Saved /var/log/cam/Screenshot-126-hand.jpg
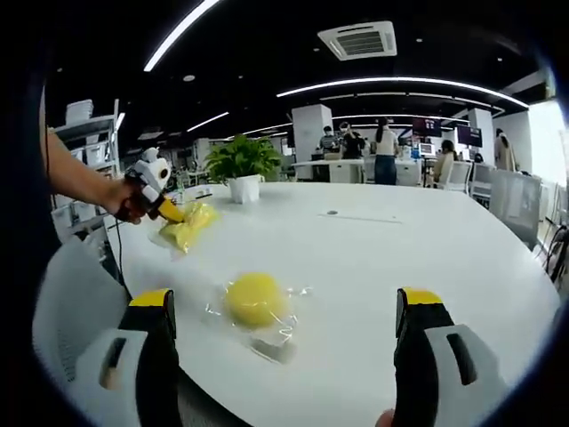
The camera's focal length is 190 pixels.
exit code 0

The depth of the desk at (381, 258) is 13.3 inches.
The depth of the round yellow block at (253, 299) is 8.6 inches.
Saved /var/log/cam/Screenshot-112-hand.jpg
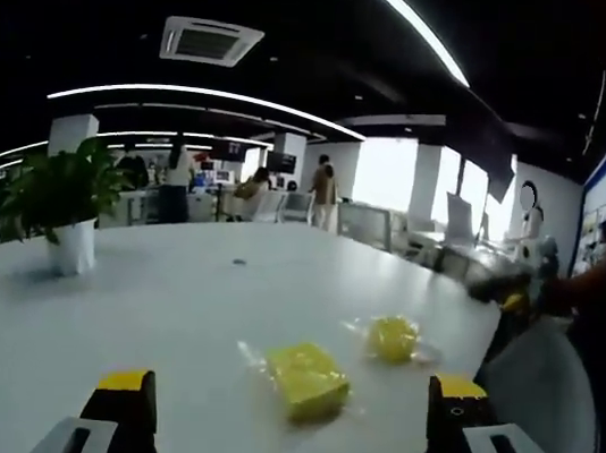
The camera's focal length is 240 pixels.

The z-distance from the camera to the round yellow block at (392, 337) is 12.3 inches.
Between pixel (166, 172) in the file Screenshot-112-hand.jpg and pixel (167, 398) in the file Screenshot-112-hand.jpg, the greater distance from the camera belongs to pixel (166, 172) in the file Screenshot-112-hand.jpg.
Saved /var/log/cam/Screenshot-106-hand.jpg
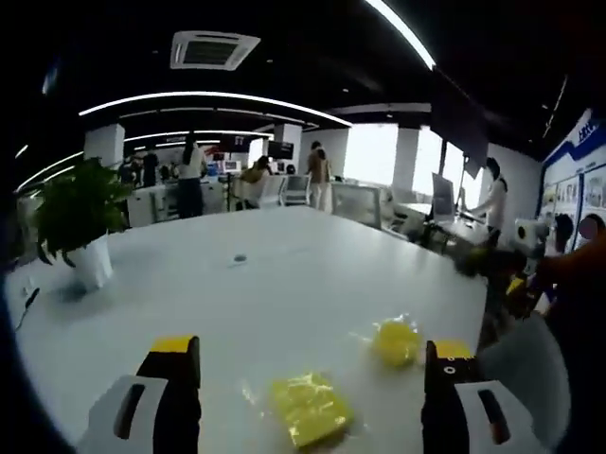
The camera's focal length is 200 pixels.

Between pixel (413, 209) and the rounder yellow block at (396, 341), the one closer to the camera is the rounder yellow block at (396, 341).
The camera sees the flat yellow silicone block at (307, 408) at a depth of 6.3 inches.
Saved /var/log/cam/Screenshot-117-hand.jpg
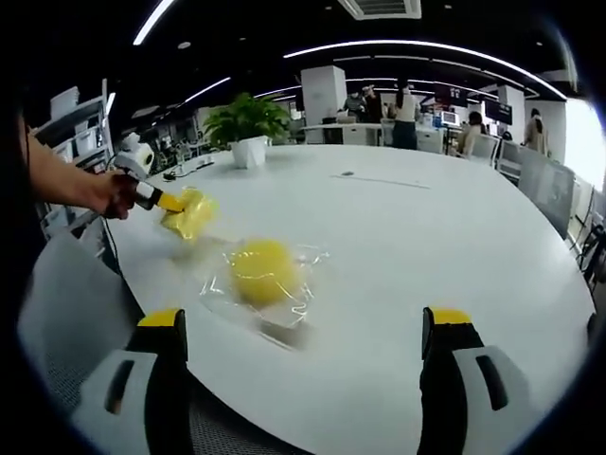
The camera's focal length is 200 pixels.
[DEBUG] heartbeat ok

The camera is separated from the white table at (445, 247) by 10.1 inches.
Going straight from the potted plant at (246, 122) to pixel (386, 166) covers 22.4 inches.
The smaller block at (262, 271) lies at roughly 8.0 inches from the camera.
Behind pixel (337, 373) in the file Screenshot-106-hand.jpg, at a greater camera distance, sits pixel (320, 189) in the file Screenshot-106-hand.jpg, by 125.3 inches.
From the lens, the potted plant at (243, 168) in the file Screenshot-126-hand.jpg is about 32.3 inches away.
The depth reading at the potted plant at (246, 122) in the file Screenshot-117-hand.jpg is 27.1 inches.
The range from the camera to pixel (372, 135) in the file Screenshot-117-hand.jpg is 116.4 inches.
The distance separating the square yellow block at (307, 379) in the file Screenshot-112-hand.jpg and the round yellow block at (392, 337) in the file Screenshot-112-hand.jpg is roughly 6.4 inches.
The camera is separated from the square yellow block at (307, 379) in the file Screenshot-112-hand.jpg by 8.5 inches.
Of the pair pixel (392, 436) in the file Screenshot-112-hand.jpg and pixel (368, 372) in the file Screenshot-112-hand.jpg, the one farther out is pixel (368, 372) in the file Screenshot-112-hand.jpg.
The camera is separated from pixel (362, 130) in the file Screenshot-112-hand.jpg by 193.5 inches.
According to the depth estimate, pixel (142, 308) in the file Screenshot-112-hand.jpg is 12.8 inches from the camera.
